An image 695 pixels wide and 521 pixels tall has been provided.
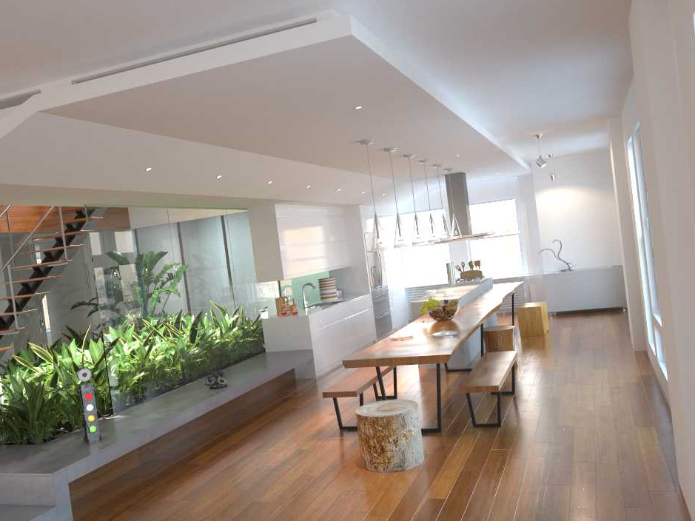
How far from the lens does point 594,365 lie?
7.15 meters

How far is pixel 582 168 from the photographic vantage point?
1136cm

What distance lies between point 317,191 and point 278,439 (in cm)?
356

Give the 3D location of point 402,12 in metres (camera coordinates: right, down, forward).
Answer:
(0.27, -1.21, 3.20)

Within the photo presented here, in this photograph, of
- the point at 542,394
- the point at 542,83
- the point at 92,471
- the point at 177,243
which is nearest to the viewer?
the point at 92,471

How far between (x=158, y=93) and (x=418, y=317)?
17.1ft

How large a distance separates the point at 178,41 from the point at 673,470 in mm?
3775

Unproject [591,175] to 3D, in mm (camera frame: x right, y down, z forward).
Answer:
(4205, -1471, 11319)

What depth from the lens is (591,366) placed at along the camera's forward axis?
23.3 feet

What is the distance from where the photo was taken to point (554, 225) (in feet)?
38.0

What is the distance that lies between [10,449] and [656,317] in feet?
17.9

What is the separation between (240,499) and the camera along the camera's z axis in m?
4.42

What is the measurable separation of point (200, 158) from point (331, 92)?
179cm

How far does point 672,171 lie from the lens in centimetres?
314

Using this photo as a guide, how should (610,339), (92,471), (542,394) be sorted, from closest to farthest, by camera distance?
(92,471) → (542,394) → (610,339)

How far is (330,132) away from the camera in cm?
523

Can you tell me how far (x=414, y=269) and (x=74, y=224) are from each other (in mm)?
6946

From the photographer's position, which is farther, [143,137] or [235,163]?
[235,163]

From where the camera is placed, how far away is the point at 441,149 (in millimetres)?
7102

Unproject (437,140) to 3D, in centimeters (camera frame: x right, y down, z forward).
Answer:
(88, -116, 641)

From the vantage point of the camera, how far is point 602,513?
3.57m

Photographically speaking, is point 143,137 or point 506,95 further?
point 506,95
